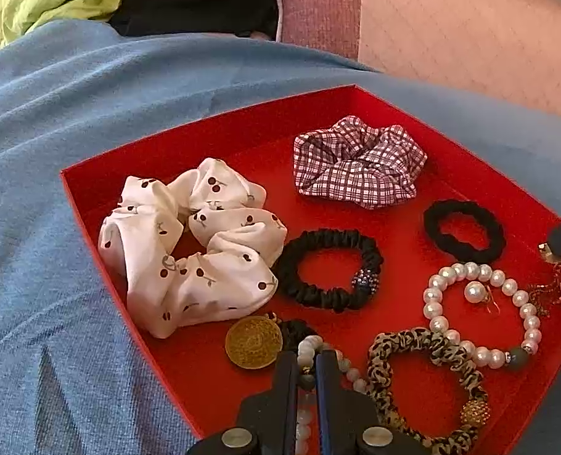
> I want to know how far pixel (250, 326) is from the camera. (Unit: millimetres)
156mm
> What depth does the camera see the gold coin pendant at, in millimetres?
152mm
> In terms of depth, which comes first from the camera: the red tray seen at (211, 141) or pixel (145, 80)?
the red tray seen at (211, 141)
> Give the range difference of the plaid scrunchie seen at (356, 160) relative to pixel (59, 282). (Unit: millimetres)
58mm
